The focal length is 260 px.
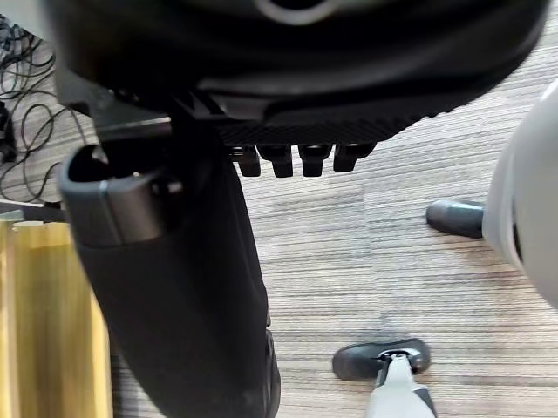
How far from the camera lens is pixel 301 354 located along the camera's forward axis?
0.563 metres

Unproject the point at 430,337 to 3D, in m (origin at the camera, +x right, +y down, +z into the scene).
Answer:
(0.276, 0.240, 0.505)

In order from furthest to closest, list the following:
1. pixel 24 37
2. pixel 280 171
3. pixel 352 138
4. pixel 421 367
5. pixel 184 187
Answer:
pixel 24 37
pixel 421 367
pixel 280 171
pixel 352 138
pixel 184 187

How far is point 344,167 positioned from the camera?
0.125m

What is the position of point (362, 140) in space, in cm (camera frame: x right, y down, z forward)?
(2.1, -2.0, 7.2)

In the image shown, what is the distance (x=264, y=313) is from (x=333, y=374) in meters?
0.561

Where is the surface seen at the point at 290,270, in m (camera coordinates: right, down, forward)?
(0.010, 0.129, 0.584)

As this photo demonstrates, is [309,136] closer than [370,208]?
Yes

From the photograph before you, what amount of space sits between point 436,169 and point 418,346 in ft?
1.125

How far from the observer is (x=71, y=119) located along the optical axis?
30.74 inches

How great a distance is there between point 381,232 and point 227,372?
525mm

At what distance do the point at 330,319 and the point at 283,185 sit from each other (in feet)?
1.012

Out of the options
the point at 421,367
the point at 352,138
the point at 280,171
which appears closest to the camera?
the point at 352,138

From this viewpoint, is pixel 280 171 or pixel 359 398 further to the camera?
pixel 359 398

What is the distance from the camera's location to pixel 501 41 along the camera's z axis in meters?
0.038

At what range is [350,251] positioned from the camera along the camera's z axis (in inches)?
21.86

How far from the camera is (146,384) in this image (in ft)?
0.204

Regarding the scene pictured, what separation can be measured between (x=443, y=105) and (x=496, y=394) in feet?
2.142

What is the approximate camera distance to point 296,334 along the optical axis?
56.9cm

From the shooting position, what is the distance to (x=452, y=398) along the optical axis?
48.7 cm

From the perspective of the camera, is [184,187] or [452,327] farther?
[452,327]

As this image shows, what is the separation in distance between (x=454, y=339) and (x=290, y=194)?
0.429 meters

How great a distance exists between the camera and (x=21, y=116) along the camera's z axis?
83.7cm
